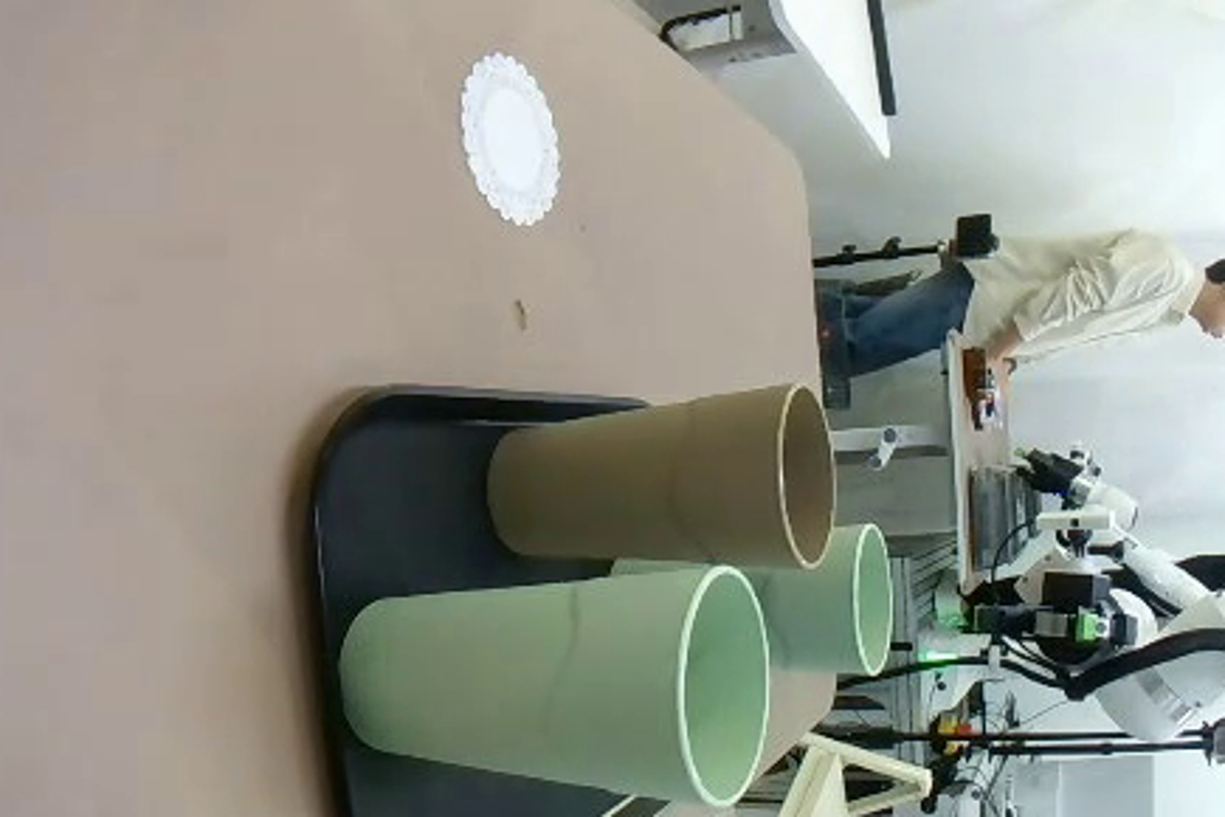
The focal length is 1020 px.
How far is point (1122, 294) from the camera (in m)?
2.329
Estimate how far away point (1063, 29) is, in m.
2.528
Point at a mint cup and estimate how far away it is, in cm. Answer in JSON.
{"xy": [615, 683], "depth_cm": 31.8}
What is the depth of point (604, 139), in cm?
62.6
